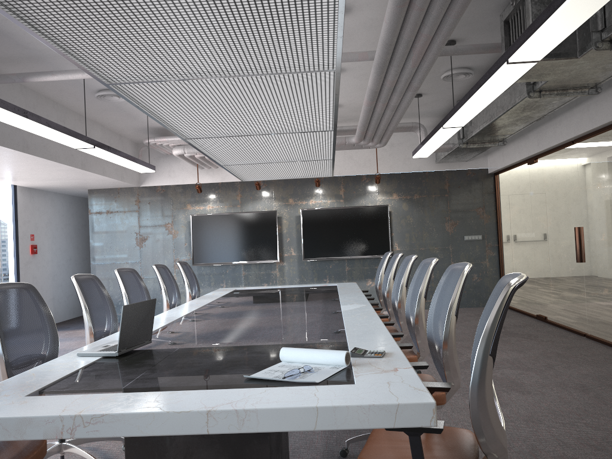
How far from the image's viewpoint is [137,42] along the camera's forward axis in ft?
8.23

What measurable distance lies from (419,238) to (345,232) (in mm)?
1365

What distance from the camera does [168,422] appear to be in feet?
6.19

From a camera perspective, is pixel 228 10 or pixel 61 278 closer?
pixel 228 10

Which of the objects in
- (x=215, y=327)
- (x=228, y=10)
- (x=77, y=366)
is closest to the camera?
(x=228, y=10)

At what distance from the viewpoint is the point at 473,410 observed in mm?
1932

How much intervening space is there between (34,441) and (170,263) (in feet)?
24.9

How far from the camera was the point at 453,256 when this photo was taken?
9722mm

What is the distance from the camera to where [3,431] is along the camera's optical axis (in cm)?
191

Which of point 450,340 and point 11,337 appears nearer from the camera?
point 450,340

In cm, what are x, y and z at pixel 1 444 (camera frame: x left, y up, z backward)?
(141, -100, -246)

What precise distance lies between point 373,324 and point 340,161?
6545 mm

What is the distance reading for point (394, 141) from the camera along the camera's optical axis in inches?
386

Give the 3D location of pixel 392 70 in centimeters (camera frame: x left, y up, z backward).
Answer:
(-76, 140, -467)

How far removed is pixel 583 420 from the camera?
369 cm

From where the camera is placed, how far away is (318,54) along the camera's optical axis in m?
2.78

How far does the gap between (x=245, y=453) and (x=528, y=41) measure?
275 centimetres

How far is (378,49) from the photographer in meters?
4.23

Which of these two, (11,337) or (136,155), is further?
(136,155)

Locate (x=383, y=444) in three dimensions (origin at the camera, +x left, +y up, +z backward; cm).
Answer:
(-33, -92, -226)

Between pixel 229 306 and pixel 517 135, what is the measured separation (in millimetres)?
5496

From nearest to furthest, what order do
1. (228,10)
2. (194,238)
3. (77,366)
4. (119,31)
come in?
(228,10)
(119,31)
(77,366)
(194,238)

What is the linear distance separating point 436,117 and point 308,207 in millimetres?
2779
